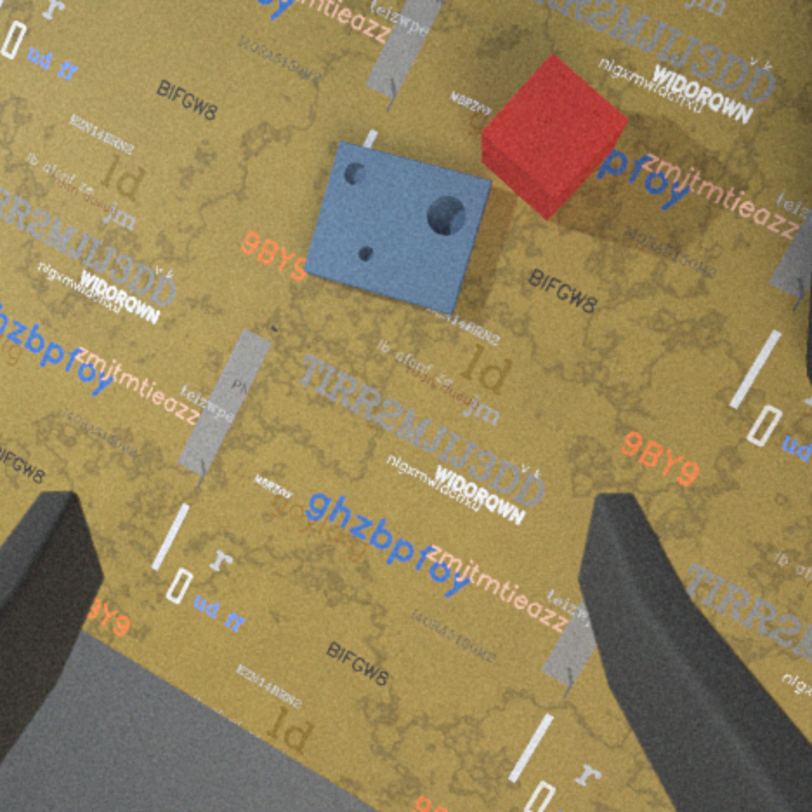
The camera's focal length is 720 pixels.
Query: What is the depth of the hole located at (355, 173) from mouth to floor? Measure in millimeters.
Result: ~3 mm
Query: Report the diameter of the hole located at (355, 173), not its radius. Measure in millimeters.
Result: ~10 mm
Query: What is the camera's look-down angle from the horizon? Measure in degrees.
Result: ~83 degrees
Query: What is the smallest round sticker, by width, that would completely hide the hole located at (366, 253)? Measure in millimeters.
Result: ~7 mm
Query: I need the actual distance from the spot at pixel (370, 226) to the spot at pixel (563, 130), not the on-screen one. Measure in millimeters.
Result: ~86 mm
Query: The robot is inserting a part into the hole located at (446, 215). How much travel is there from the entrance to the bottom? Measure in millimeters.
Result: ~8 mm
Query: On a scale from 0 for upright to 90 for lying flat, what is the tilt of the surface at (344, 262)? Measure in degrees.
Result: ~90 degrees
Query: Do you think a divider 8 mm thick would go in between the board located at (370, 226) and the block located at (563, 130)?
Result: No
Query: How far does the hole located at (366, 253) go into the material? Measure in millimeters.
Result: ~4 mm
